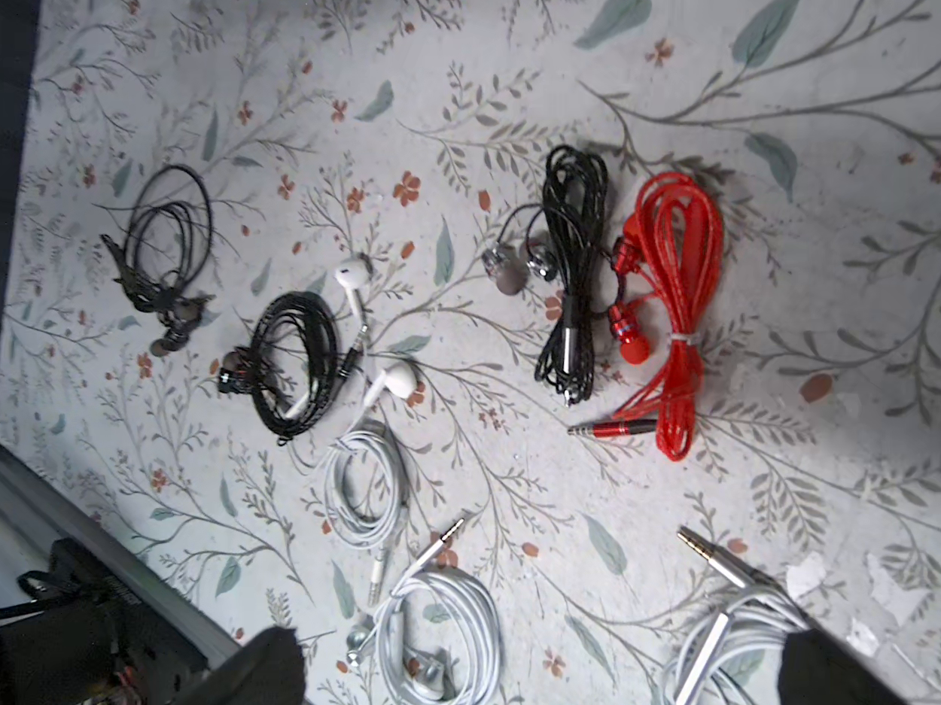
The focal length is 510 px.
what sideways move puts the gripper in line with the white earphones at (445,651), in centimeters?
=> left by 5.1
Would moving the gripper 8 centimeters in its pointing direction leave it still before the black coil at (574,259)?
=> yep
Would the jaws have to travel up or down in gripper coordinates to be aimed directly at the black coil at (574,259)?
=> up
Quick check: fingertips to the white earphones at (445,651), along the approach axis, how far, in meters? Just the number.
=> 0.100
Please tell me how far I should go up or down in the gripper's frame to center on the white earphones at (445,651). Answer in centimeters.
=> down by 13.8
